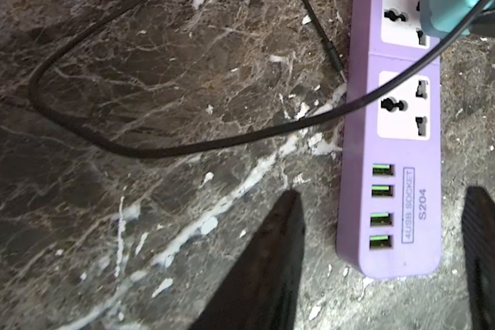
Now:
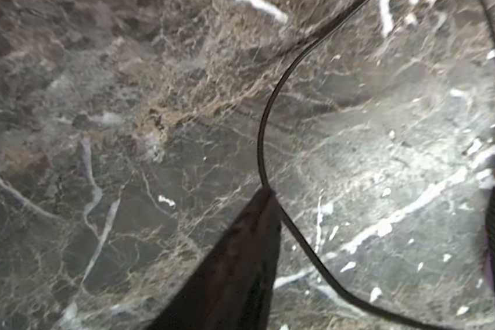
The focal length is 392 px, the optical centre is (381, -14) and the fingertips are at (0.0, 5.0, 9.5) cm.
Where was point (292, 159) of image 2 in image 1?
[84, 154]
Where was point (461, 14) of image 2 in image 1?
out of view
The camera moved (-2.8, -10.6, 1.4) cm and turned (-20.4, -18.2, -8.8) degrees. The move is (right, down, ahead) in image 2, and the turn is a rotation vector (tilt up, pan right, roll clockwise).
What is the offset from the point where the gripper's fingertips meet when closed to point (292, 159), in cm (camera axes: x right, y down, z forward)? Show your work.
Same point in image 1: (84, 154)
Lens distortion: small
Corrected for the turn = (84, 154) rotated by (20.4, 18.2, 8.8) degrees = (250, -37)
Shift in y = -37 - 159 = -196 px
Pixels from centre = -37 - (-14) = -23 px
Depth = (focal length * move down - pixels from centre * move ahead) / shift = (392 * (-10.6) - (-23) * 1.4) / (-196) = (-4155.2 - (-32.2)) / (-196) = -4123 / (-196) = 21.0 cm
Right of the camera ~ -4.8 cm
Down from the camera ~ 8.8 cm
Offset = (right, down, depth) - fingertips = (-4.8, 8.8, 21.0) - (0.0, 5.0, 9.5) = (-4.8, 3.8, 11.5) cm
Is that point where the fingertips would close? no
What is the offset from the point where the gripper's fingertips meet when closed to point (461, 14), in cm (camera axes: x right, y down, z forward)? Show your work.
Same point in image 1: out of view, so can't triangulate
Depth by eye ~ 22.0 cm
Right of the camera = (x - centre x) * depth / focal length = (461 - 381) * 22.0 / 392 = 4.5 cm
Down from the camera = (y - centre y) * depth / focal length = (14 - (-14)) * 22.0 / 392 = 1.6 cm
Offset = (right, down, depth) - fingertips = (4.5, 1.6, 22.0) - (0.0, 5.0, 9.5) = (4.5, -3.4, 12.5) cm
Is that point where the fingertips would close? no
